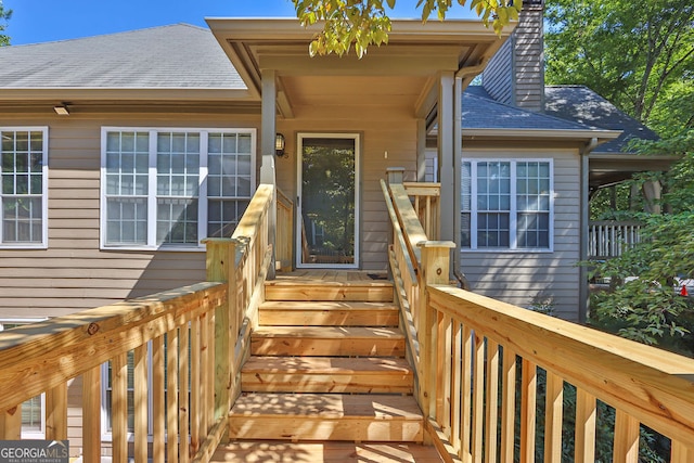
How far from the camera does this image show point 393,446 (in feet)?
7.34

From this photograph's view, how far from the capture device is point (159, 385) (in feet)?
4.70

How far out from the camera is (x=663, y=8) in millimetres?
10508

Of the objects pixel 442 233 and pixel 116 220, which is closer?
pixel 442 233

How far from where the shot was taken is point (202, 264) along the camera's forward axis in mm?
5312

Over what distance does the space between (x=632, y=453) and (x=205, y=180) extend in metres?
5.42

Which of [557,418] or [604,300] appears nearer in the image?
[557,418]

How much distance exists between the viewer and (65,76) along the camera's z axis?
18.1 ft

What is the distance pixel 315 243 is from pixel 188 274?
6.25ft

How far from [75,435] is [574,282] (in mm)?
7684

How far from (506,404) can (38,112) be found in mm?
6810

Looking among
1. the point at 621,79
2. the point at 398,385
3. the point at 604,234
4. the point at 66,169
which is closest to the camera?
the point at 398,385

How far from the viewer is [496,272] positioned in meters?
6.18

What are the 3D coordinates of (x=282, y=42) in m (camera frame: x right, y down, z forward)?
(-0.63, -1.83, 3.54)

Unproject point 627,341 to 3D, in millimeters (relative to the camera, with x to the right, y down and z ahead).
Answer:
(684, 267, 888)

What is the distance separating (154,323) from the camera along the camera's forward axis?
1.38m

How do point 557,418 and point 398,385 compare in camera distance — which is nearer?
point 557,418

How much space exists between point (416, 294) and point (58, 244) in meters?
5.47

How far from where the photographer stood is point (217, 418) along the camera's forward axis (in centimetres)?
215

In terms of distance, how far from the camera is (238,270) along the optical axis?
2.39 m

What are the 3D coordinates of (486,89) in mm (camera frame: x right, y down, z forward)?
(3659, -3730, 9555)

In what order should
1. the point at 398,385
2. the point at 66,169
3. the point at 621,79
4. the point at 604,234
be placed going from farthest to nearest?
the point at 621,79 > the point at 604,234 > the point at 66,169 > the point at 398,385

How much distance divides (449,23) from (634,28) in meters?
12.7
